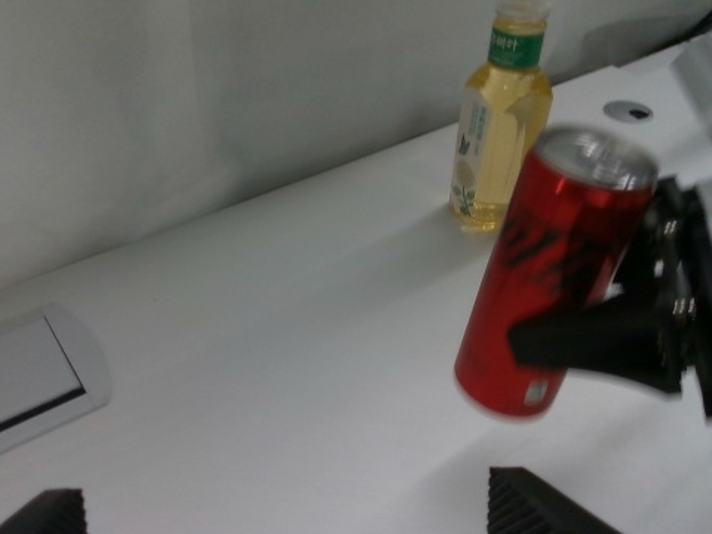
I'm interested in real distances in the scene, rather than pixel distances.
The point at (x=554, y=350) is how far from the point at (x=614, y=156)?
Looks like 8.2 centimeters.

What's nearer the camera in this picture, the point at (x=276, y=24) or the point at (x=554, y=350)?
The point at (x=554, y=350), by the look of it.

Can you see whether the point at (x=15, y=248) or the point at (x=653, y=230) is farther from the camera?
Probably the point at (x=15, y=248).

